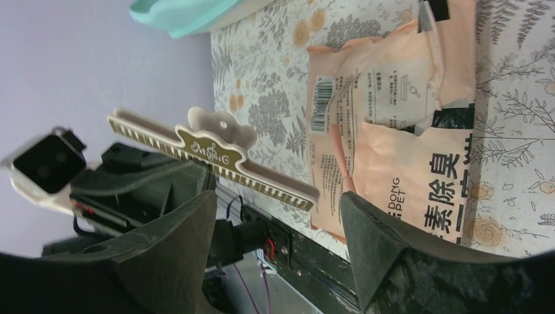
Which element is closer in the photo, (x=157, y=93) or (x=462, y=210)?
(x=462, y=210)

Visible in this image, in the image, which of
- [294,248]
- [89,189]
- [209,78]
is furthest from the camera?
[209,78]

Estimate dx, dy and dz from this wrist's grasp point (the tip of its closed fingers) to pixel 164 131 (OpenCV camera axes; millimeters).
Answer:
(-73, -37, 30)

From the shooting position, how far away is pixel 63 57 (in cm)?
60.4

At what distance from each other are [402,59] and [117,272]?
0.28m

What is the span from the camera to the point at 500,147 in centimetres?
24.3

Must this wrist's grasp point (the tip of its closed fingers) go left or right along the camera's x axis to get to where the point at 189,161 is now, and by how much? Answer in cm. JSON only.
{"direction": "left", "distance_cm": 5.8}

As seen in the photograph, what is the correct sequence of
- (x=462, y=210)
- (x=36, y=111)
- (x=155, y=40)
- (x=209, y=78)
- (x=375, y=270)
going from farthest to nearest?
(x=209, y=78)
(x=155, y=40)
(x=36, y=111)
(x=462, y=210)
(x=375, y=270)

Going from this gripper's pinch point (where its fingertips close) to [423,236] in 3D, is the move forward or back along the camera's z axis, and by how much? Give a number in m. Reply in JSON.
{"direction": "back", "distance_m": 0.065}

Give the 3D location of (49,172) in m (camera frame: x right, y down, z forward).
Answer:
(-0.193, 0.010, 0.234)

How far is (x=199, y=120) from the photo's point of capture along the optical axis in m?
0.17

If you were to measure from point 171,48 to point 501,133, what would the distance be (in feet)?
2.36

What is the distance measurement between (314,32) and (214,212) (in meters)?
0.35

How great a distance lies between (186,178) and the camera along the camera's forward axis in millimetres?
190

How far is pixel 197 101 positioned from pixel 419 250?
782 mm

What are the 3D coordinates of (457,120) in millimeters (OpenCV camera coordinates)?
(148, -33, 235)

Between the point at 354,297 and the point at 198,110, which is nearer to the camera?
the point at 198,110

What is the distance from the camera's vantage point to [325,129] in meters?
0.34

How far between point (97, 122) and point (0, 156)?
0.19 m

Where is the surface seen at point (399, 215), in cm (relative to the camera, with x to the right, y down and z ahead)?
(11.9, 5.5, 28.2)

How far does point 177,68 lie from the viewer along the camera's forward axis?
73.6cm

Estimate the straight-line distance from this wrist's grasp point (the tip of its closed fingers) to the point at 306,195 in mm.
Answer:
38

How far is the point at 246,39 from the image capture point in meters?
0.58

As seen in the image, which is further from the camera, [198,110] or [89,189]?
[89,189]

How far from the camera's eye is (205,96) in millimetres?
790

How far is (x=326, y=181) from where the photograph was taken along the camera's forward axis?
0.34 meters

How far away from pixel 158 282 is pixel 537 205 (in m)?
0.29
